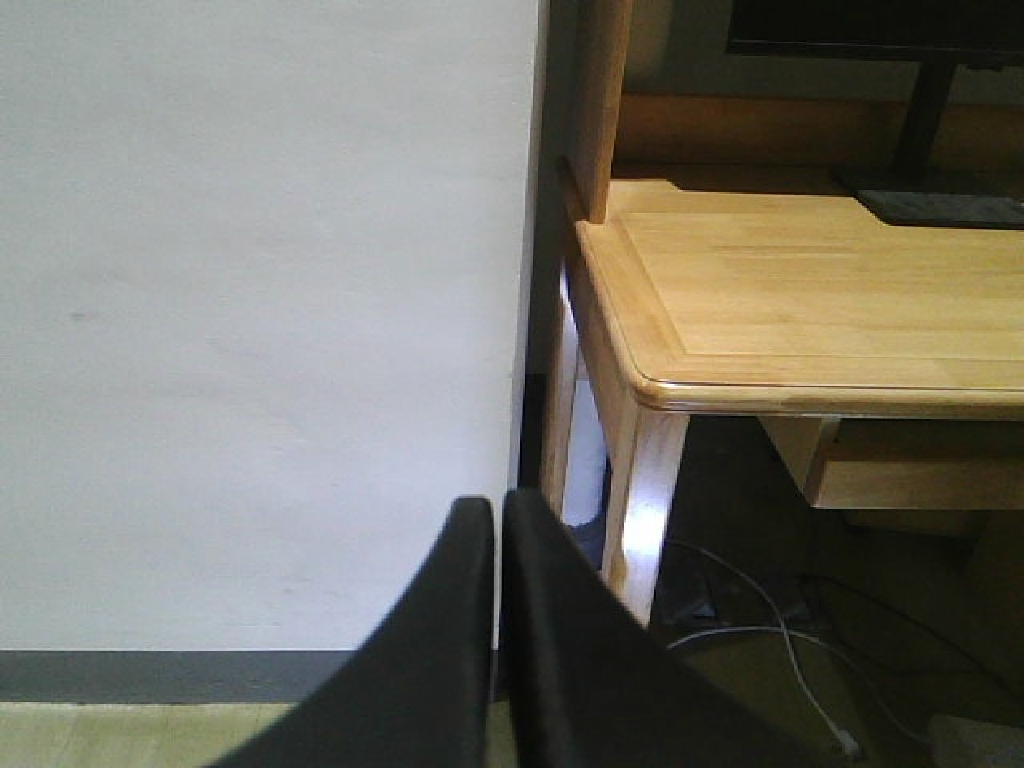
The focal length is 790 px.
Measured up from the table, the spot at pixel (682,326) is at 0.000 m.
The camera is 0.293 m above the table.
